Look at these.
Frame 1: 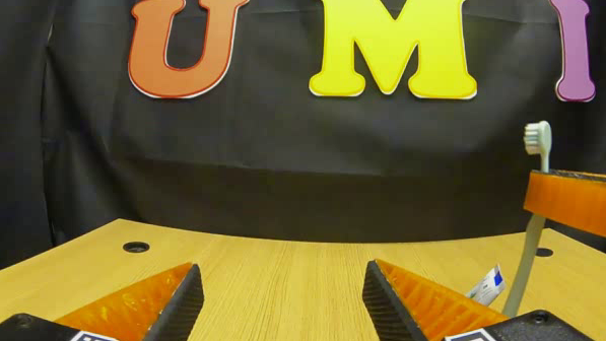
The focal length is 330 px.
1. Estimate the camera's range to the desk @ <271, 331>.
The scene depth at the desk @ <271, 331> is 13.6 inches.
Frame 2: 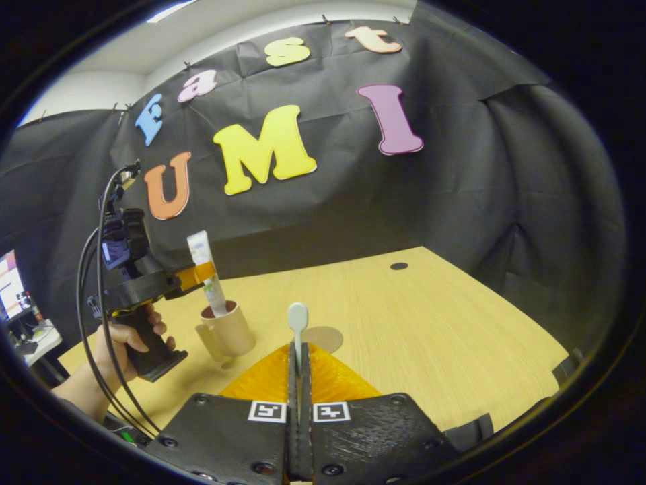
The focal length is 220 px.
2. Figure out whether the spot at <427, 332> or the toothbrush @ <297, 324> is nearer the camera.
The toothbrush @ <297, 324> and the spot at <427, 332> differ in depth, and the closer of them is the toothbrush @ <297, 324>.
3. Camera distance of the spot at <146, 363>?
The distance from the camera to the spot at <146, 363> is 5.1 inches.
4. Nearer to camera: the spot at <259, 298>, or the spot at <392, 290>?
Between the spot at <392, 290> and the spot at <259, 298>, the nearer to the camera turns out to be the spot at <392, 290>.
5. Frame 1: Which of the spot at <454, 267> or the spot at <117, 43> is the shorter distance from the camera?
The nearer to the camera, of the spot at <454, 267> and the spot at <117, 43>, is the spot at <454, 267>.
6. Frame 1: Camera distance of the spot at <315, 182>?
The estimated depth of the spot at <315, 182> from the camera is 24.3 inches.
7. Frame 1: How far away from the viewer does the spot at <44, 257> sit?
The scene depth at the spot at <44, 257> is 15.2 inches.
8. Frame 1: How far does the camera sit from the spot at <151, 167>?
The range from the camera to the spot at <151, 167> is 24.8 inches.
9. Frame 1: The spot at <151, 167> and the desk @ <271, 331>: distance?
The distance separating the spot at <151, 167> and the desk @ <271, 331> is roughly 18.0 inches.
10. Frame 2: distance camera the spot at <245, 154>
Seen from the camera, the spot at <245, 154> lies at a depth of 27.3 inches.
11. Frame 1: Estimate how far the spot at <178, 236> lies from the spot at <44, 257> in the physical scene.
The distance from the spot at <44, 257> to the spot at <178, 236> is 10.7 inches.
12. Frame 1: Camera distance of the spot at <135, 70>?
Relative to the camera, the spot at <135, 70> sits at a depth of 23.9 inches.
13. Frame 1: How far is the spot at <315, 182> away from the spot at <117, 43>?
The real-world distance between the spot at <315, 182> and the spot at <117, 43> is approximately 22.0 inches.
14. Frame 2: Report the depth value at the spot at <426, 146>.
Seen from the camera, the spot at <426, 146> lies at a depth of 22.9 inches.
